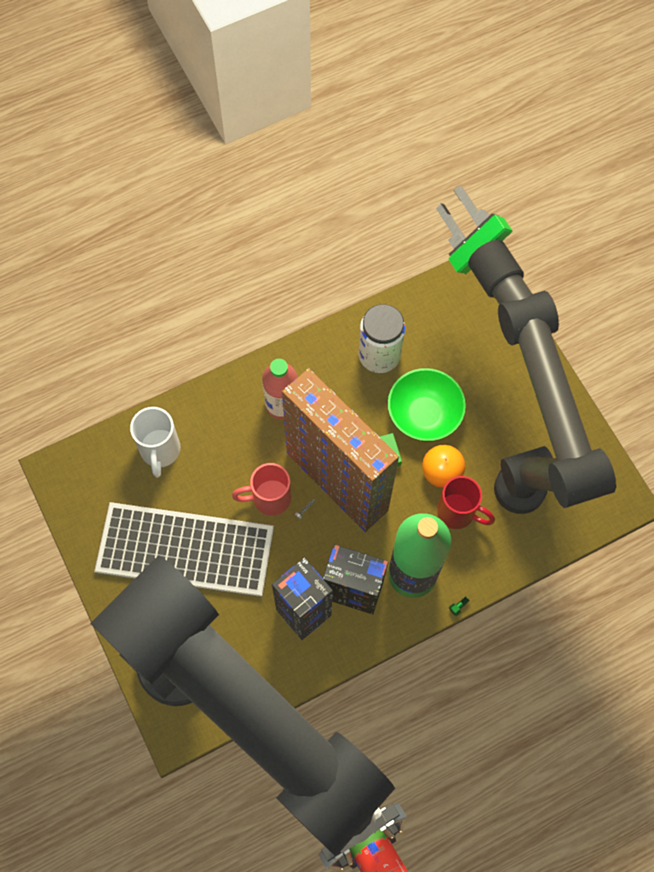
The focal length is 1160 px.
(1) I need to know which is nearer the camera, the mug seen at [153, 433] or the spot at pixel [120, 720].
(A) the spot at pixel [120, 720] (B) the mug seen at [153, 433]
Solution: (B)
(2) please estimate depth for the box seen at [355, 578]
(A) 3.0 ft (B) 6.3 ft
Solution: (B)
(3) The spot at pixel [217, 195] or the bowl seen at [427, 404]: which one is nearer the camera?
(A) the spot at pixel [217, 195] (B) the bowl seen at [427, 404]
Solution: (B)
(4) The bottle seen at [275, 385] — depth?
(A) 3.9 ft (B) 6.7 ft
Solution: (B)
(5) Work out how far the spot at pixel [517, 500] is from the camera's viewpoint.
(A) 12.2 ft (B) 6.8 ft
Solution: (B)
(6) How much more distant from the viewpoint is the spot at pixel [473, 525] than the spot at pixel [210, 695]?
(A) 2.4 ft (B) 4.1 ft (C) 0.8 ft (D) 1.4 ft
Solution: (A)
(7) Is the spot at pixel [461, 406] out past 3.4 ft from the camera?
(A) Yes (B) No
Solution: (A)
